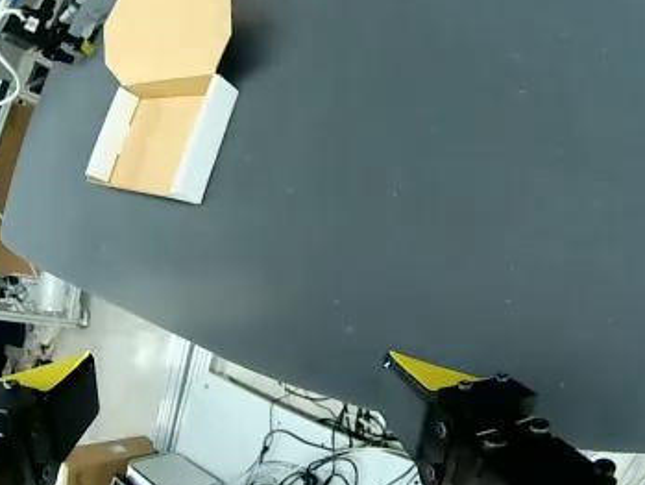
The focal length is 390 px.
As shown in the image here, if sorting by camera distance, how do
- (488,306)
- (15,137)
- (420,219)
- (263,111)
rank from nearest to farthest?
(488,306) < (420,219) < (263,111) < (15,137)

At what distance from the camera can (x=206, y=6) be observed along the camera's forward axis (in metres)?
0.350

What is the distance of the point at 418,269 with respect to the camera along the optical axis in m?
0.297

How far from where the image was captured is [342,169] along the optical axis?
1.115 ft

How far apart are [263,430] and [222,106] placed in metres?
0.946

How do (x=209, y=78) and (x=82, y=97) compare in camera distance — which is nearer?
(x=209, y=78)

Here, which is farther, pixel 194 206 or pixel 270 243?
pixel 194 206

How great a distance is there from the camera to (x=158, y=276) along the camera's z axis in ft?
1.343

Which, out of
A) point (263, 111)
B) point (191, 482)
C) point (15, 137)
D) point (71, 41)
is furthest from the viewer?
point (15, 137)

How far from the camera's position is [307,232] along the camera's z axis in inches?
13.49

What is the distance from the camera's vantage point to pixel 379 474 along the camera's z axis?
88.0 centimetres

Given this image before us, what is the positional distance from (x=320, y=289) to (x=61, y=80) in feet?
2.517

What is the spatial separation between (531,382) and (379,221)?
0.177 meters

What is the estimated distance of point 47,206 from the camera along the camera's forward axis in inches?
22.32

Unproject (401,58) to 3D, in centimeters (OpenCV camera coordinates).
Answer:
(8.2, -17.0, 33.5)

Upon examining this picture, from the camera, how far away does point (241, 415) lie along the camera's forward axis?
107.4 cm

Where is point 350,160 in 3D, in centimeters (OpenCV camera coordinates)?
(2.6, -7.2, 33.8)

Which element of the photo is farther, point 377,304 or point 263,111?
point 263,111

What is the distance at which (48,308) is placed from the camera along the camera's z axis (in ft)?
4.683

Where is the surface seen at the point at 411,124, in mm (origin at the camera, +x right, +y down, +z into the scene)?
(79, -99, 321)

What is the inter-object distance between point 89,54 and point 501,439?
2.842 feet

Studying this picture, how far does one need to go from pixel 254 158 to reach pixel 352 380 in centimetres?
23.3

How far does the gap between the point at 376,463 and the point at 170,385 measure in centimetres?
78.4
